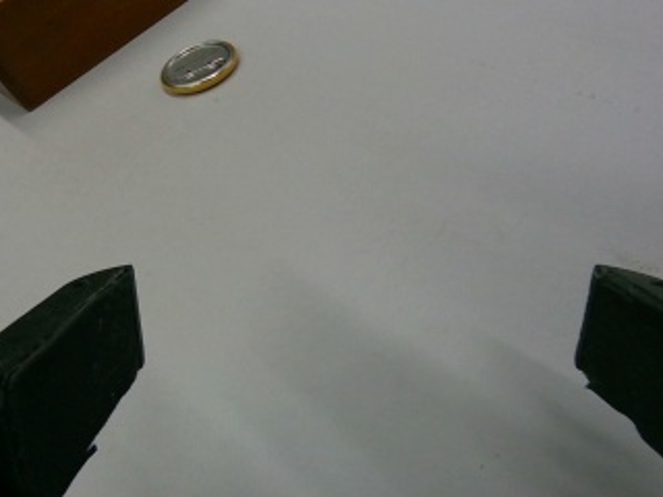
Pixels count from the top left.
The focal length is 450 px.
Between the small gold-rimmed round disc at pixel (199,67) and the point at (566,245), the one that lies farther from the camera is the small gold-rimmed round disc at pixel (199,67).
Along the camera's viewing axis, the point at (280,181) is 177 millimetres out.
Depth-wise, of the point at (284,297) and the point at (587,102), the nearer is the point at (284,297).
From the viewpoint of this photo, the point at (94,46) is 263 millimetres away.
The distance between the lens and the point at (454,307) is 132 millimetres.
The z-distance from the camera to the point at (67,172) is 210 millimetres.
